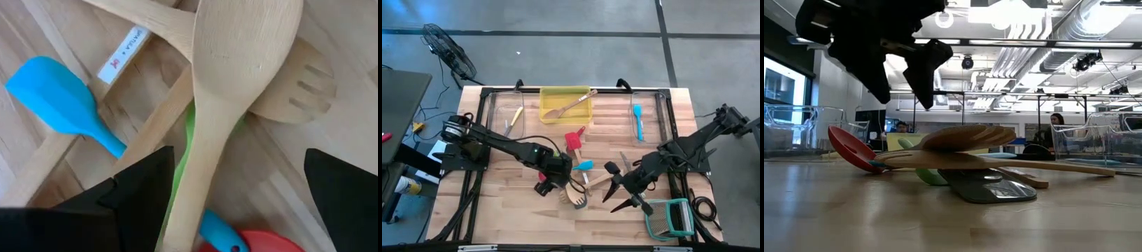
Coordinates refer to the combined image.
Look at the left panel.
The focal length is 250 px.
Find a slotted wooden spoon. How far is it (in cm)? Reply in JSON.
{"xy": [240, 57], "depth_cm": 14.8}
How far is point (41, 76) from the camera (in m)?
0.167
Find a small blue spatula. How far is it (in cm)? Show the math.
Position in the image: (60, 103)
Edges: (21, 66), (123, 151)
Apparent span = sqrt((123 - 21)^2 + (151 - 66)^2) = 133 px
Actual span: about 9.0 cm
Distance = focal length * actual span / apparent span = 250 * 9.0 / 133 = 16.9 cm
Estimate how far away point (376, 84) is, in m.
0.180
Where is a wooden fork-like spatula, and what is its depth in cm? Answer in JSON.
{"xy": [305, 91], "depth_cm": 15.5}
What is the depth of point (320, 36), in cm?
18.4
